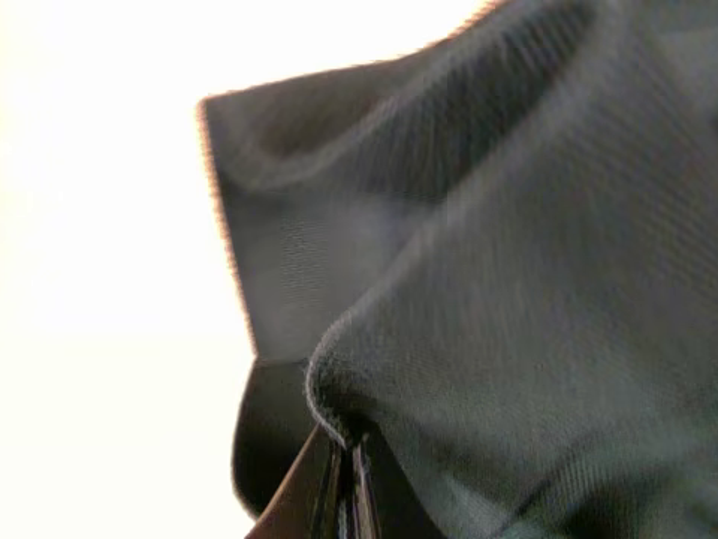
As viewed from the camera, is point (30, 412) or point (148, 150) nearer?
point (148, 150)

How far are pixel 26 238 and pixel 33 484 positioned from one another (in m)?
0.123

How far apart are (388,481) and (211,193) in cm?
14.2

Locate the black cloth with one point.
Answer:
(561, 270)

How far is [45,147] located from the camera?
0.202 m

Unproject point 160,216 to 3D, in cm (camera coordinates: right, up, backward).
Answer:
(-7.8, 2.1, -19.0)

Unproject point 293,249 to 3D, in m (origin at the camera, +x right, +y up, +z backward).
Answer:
(-0.022, 0.007, -0.166)

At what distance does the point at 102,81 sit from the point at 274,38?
0.248ft

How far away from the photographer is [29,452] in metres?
0.232

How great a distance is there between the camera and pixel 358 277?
16.0 cm

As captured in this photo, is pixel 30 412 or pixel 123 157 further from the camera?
pixel 30 412

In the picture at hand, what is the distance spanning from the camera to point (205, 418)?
0.199 m

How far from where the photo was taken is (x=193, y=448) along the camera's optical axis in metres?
0.203

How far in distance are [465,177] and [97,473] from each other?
210 mm

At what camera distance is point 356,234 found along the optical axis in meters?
0.160

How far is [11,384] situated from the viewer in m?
0.229

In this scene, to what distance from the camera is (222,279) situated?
7.37 inches

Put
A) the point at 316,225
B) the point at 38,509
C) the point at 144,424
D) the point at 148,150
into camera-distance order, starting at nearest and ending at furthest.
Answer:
the point at 316,225
the point at 148,150
the point at 144,424
the point at 38,509
